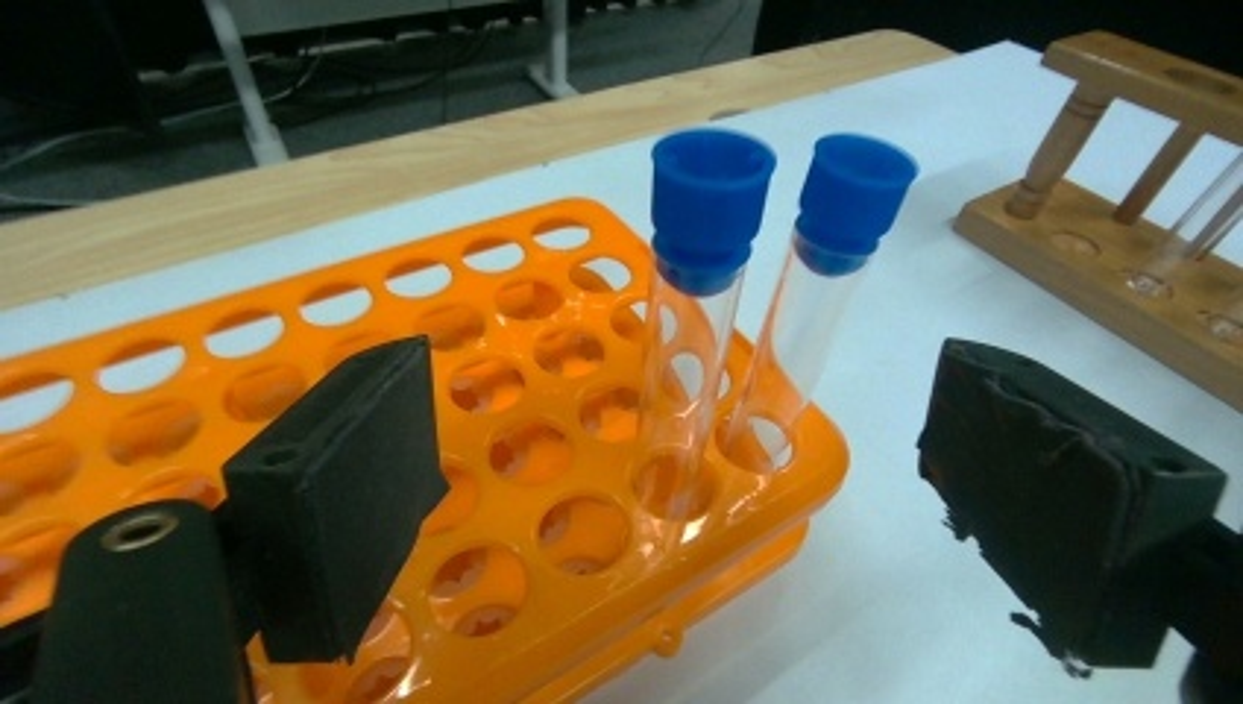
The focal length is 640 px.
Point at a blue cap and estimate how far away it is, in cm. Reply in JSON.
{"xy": [713, 165], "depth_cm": 8.7}
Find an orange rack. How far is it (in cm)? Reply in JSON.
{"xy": [546, 591], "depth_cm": 11.8}
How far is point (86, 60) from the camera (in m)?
1.191
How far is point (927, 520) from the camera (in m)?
0.188
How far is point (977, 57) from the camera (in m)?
0.457
